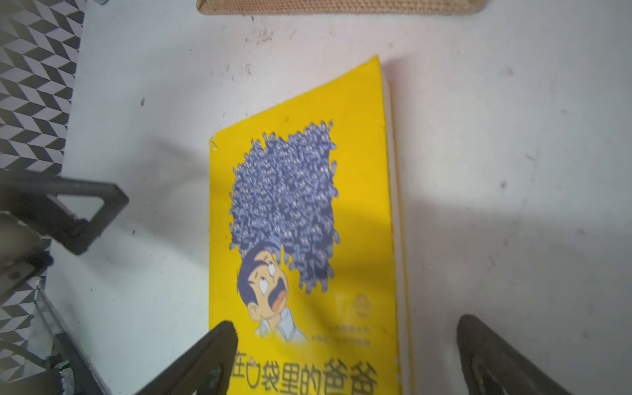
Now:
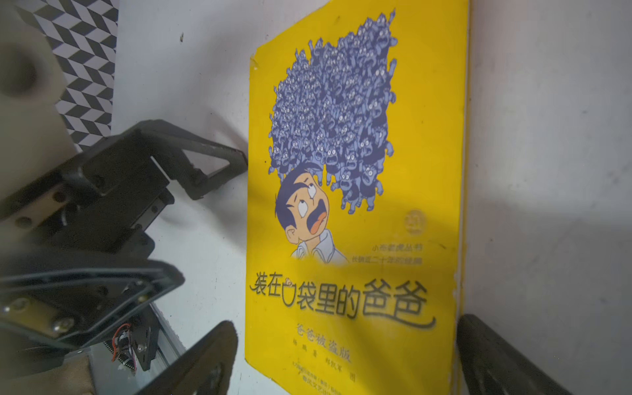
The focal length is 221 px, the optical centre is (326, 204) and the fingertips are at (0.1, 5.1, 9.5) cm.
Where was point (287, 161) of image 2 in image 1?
[248, 238]
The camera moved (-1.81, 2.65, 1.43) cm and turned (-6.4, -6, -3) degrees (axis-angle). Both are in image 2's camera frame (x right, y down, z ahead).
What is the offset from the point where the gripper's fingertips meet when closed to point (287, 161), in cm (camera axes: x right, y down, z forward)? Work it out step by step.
Match in image 1: (248, 238)
Lens distortion: small, but non-square pixels can throw off triangulation
Estimated depth ≈ 13.4 cm
Right of the camera ≈ -2.4 cm
Down from the camera ≈ -2.4 cm
From the fingertips = (right, down, depth) - fingertips = (-2.4, -2.4, 13.4) - (0.1, 5.1, 9.5) = (-2.5, -7.5, 3.9) cm
Is that point where the fingertips would close? no
